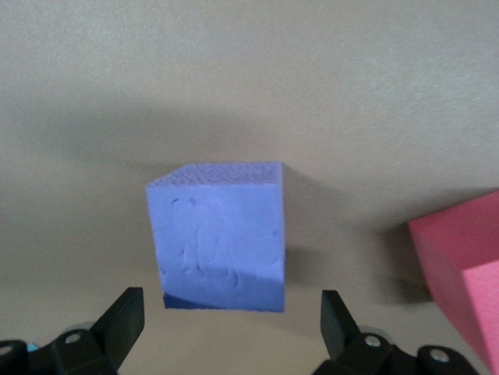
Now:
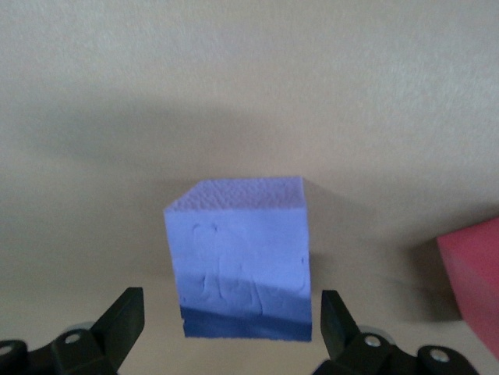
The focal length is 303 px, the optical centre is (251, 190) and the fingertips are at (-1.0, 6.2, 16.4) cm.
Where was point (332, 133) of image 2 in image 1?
[310, 121]
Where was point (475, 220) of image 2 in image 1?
[444, 205]
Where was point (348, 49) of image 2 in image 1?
[325, 40]
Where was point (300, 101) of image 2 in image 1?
[280, 89]
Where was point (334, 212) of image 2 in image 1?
[312, 196]
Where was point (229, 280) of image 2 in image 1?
[206, 252]
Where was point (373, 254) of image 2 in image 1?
[348, 237]
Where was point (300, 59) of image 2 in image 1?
[280, 49]
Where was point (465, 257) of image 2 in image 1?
[435, 240]
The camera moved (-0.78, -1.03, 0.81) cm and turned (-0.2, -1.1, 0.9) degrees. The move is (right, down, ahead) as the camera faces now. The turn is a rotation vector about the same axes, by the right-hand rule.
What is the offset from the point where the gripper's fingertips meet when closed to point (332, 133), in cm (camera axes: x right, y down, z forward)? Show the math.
In image 1: (310, 121)
Lens distortion: small
Without the rotation = (310, 121) rotated by (0.2, 1.1, -0.9) degrees = (315, 119)
Parallax in x = 315 - 332 = -17 px
Pixels from centre = 315 - 251 = 64 px
Depth = (focal length * move right - pixels from centre * move ahead) / parallax = (303 * (-0.78) - 64 * 0.81) / (-17) = (-236.34 - 51.84) / (-17) = -288.18 / (-17) = 17.0 cm
Right of the camera = (x - centre x) * depth / focal length = (332 - 251) * 17.0 / 303 = 4.5 cm
Down from the camera = (y - centre y) * depth / focal length = (133 - 190) * 17.0 / 303 = -3.2 cm
Offset = (right, down, depth) - fingertips = (4.5, -3.2, 17.0) - (-1.0, 6.2, 16.4) = (5.5, -9.4, 0.6) cm
Is that point where the fingertips would close? no
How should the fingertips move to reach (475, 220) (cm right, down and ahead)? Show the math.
In image 1: (444, 205)
Lens distortion: small
Without the rotation = (444, 205) rotated by (0.2, 1.1, -0.9) degrees = (452, 201)
Parallax in x = 452 - 475 = -23 px
Pixels from centre = 452 - 251 = 201 px
Depth = (focal length * move right - pixels from centre * move ahead) / parallax = (303 * (-0.78) - 201 * 0.81) / (-23) = (-236.34 - 162.81) / (-23) = -399.15 / (-23) = 17.4 cm
Right of the camera = (x - centre x) * depth / focal length = (475 - 251) * 17.4 / 303 = 12.9 cm
Down from the camera = (y - centre y) * depth / focal length = (220 - 190) * 17.4 / 303 = 1.7 cm
Offset = (right, down, depth) - fingertips = (12.9, 1.7, 17.4) - (-1.0, 6.2, 16.4) = (13.9, -4.5, 1.0) cm
Is that point where the fingertips would close? no
